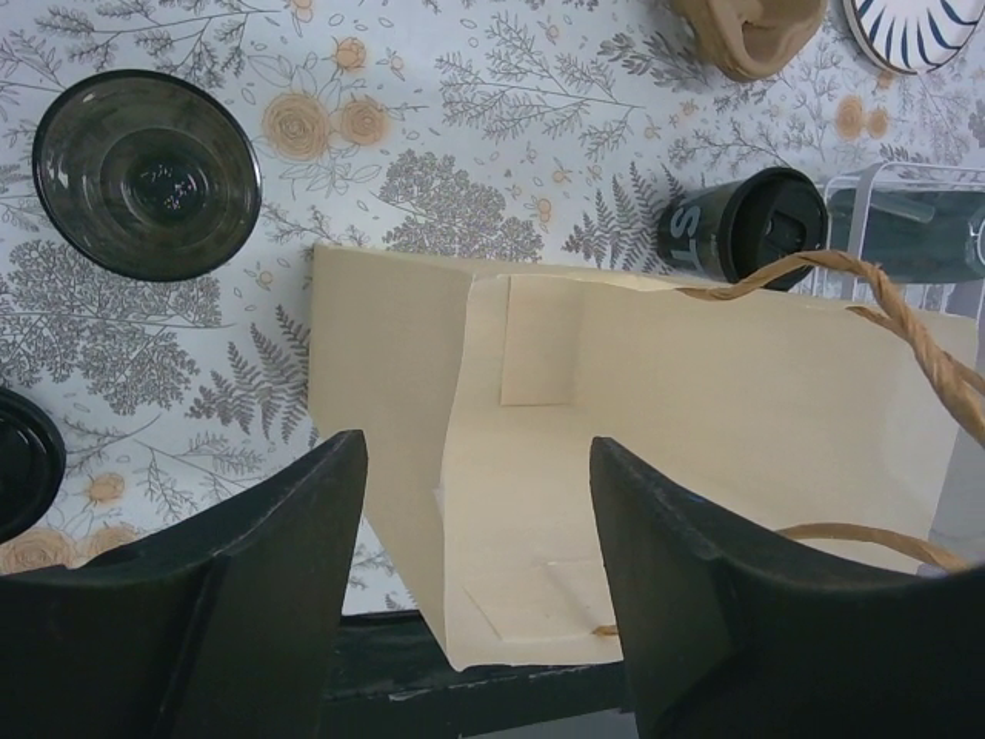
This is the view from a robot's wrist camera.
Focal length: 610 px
Q1. Across the image, toward the lid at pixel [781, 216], which way does the brown paper bag at pixel [480, 373] need to go? Left or right?
A1. right

Q2. Judging by the image, which way, down or up, should the lid go to reach the brown paper bag at pixel [480, 373]?
A2. down

